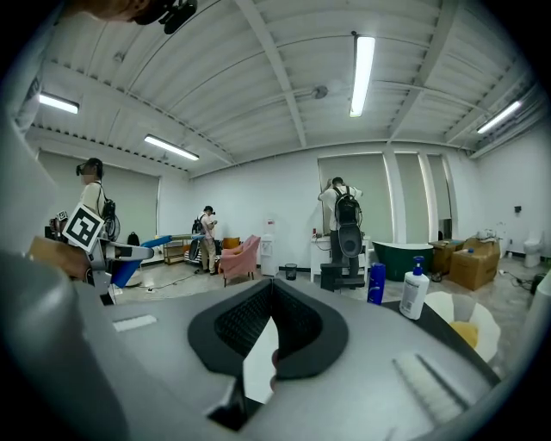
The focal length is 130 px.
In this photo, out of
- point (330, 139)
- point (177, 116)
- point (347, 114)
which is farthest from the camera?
point (330, 139)

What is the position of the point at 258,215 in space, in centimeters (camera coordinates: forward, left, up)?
(303.8, 37.5, 3.3)

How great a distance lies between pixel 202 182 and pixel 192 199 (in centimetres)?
68.3

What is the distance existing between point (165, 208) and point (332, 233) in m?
4.256

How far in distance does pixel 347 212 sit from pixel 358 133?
1857 mm

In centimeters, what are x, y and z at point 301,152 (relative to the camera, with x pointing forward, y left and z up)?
(277.5, -61.8, 147.0)

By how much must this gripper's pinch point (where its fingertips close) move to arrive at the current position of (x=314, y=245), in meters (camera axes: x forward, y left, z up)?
(2.020, -0.683, -0.434)

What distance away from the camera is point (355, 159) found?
2471 mm

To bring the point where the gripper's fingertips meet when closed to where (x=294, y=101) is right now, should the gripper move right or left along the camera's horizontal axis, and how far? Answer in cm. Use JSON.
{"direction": "right", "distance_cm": 28.2}

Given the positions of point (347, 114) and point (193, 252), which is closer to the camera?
point (347, 114)

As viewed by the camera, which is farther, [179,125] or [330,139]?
[330,139]

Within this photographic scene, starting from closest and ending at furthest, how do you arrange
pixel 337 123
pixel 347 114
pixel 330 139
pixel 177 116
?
pixel 177 116
pixel 347 114
pixel 337 123
pixel 330 139

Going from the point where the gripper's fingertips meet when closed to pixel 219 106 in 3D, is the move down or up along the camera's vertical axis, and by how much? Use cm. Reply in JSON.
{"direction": "up", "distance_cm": 171.5}

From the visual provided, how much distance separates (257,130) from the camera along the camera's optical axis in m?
2.212

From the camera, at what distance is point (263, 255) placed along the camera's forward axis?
2.550 metres

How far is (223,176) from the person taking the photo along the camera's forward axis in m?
3.449

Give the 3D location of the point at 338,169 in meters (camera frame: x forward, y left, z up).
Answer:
(2.591, -1.398, 1.047)

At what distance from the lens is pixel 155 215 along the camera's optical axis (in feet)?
9.566

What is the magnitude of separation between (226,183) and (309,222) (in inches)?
94.54

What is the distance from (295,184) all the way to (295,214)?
2.117ft

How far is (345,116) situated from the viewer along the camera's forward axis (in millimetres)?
1776

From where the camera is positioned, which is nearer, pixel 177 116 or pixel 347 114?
pixel 177 116

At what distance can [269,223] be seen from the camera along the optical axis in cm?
259.8

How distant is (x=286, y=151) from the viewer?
2.679 meters

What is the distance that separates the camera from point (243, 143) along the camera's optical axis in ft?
8.514

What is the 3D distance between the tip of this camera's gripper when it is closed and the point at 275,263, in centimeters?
263.1

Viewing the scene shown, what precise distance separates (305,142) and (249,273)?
2.885 meters
